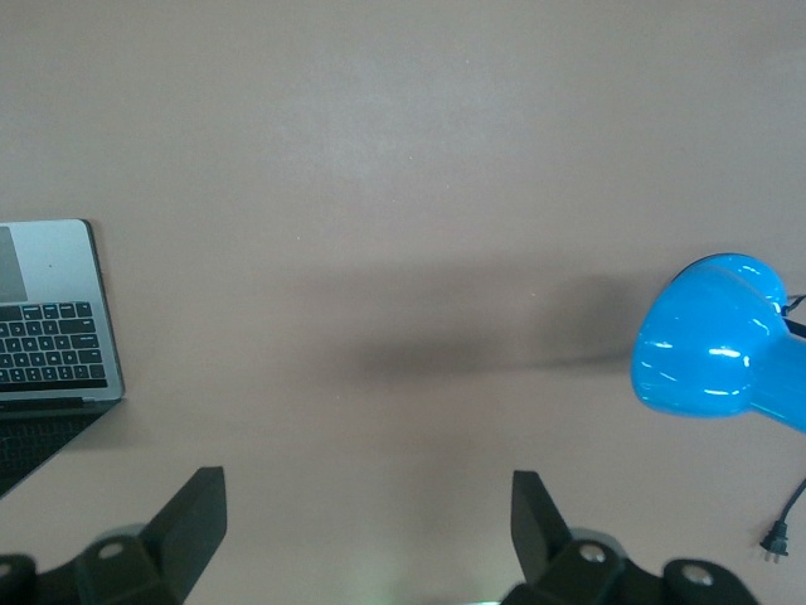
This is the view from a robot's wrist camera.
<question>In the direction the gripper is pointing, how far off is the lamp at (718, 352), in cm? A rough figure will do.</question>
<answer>15 centimetres</answer>
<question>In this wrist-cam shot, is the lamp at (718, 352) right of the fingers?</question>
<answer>yes</answer>
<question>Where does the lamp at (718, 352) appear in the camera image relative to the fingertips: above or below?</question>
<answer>above</answer>
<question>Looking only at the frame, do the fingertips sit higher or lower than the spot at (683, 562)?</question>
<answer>higher</answer>
